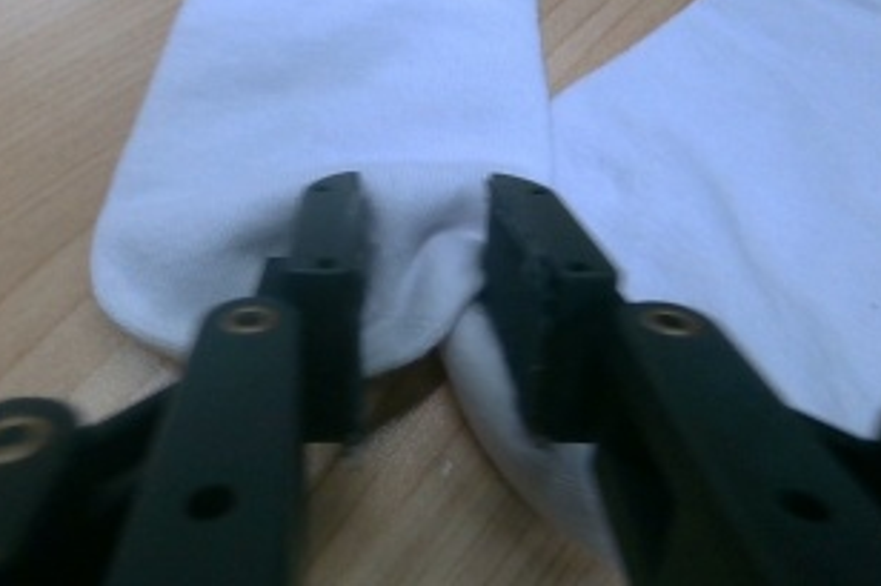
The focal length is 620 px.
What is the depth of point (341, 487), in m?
0.103
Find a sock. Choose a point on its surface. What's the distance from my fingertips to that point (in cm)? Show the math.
Where the fingertips would meet: pixel (439, 254), depth: about 11.2 cm
Sock: pixel (350, 64), depth: about 12.7 cm
Forward = object depth - fingertip depth = 12.7 - 11.2 = 1.5 cm
Right of the fingertips: about -1.7 cm
Down from the fingertips: about -3.9 cm
Total distance = sqrt(forward^2 + right^2 + down^2) = sqrt(1.5^2 + (-1.7)^2 + (-3.9)^2) = 4.5 cm
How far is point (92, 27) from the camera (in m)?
0.141
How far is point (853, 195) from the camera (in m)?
0.123
